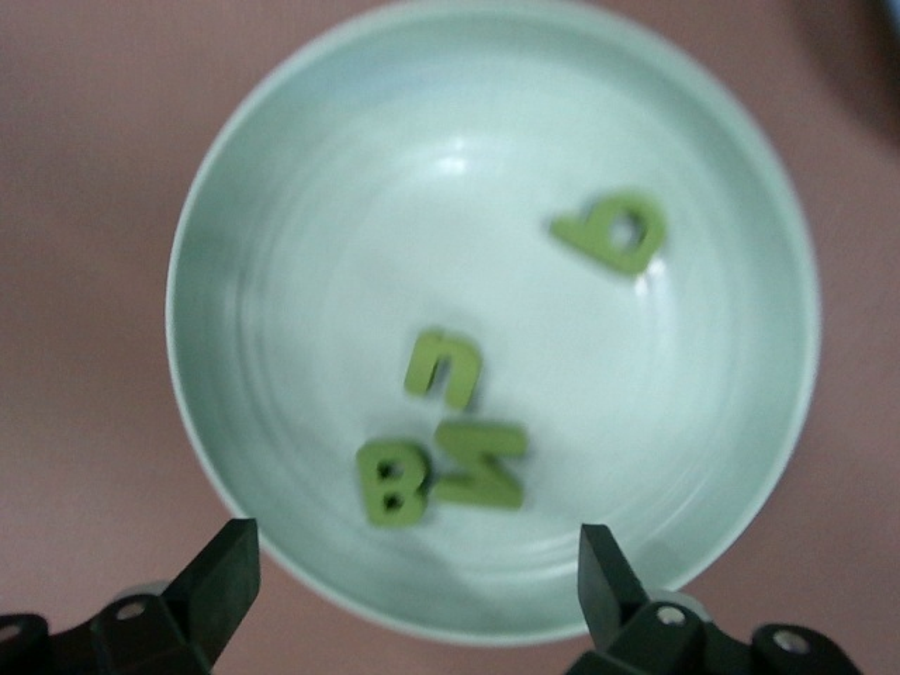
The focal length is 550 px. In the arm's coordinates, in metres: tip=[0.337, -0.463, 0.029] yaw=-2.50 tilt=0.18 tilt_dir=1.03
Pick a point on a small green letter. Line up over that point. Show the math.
Small green letter: pixel (391, 467)
Going straight down, the gripper lands at: (438, 506)
Offset right in the picture ≈ -0.016 m
Offset up in the picture ≈ 0.014 m
Picture right, in the arm's axes = (cos(yaw), sin(yaw)) = (cos(-2.50), sin(-2.50)) = (-0.801, -0.598)
Picture up, in the arm's axes = (-sin(yaw), cos(yaw)) = (0.598, -0.801)
Move = offset right × picture right + offset up × picture up = -0.016 × (-0.801, -0.598) + 0.014 × (0.598, -0.801) = (0.021, -0.002) m
New position = tip + move = (0.337, -0.463) + (0.021, -0.002) = (0.358, -0.465) m
Distance to move = √(0.021² + (-0.002)²) = 0.021 m
Already lined up (within 0.02 m)? 0.021 ≥ 0.02, so no
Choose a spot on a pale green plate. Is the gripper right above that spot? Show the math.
Pale green plate: pixel (376, 197)
Going straight down, the gripper lands at: (438, 506)
Offset right in the picture ≈ -0.018 m
Offset up in the picture ≈ 0.107 m
Picture right, in the arm's axes = (cos(yaw), sin(yaw)) = (cos(-2.50), sin(-2.50)) = (-0.801, -0.598)
Picture up, in the arm's axes = (-sin(yaw), cos(yaw)) = (0.598, -0.801)
Move = offset right × picture right + offset up × picture up = -0.018 × (-0.801, -0.598) + 0.107 × (0.598, -0.801) = (0.078, -0.075) m
New position = tip + move = (0.337, -0.463) + (0.078, -0.075) = (0.415, -0.538) m
Distance to move = √(0.078² + (-0.075)²) = 0.108 m
Lined up (within 0.02 m)? 0.108 ≥ 0.02, so no
